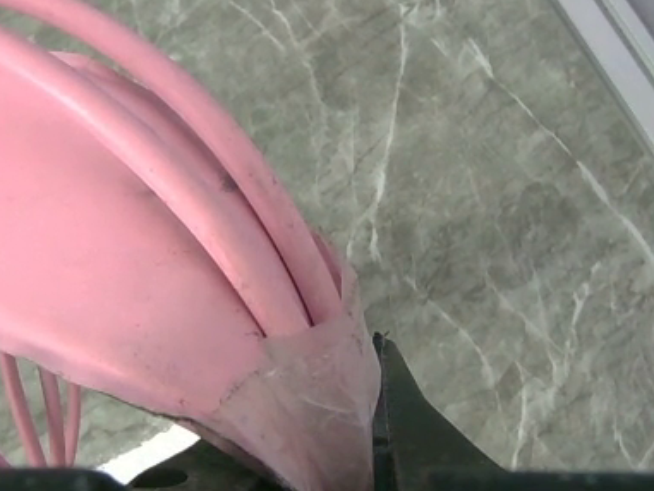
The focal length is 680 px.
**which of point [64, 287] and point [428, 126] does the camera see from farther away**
Of point [64, 287] and point [428, 126], the more remote from the camera is point [428, 126].

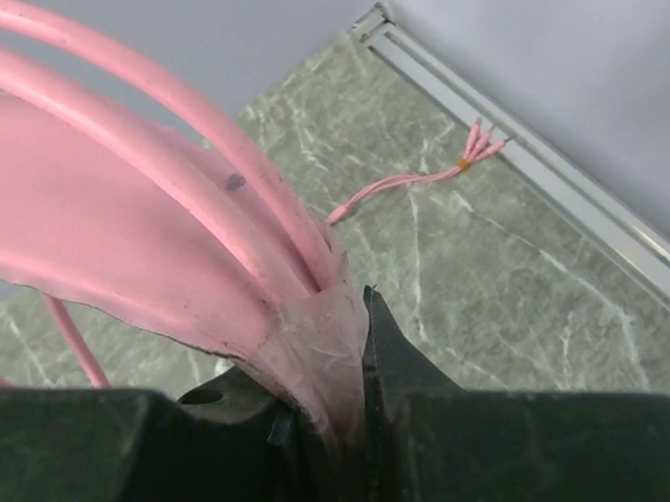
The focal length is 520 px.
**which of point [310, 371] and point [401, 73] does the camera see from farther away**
Of point [310, 371] and point [401, 73], the more remote from the camera is point [401, 73].

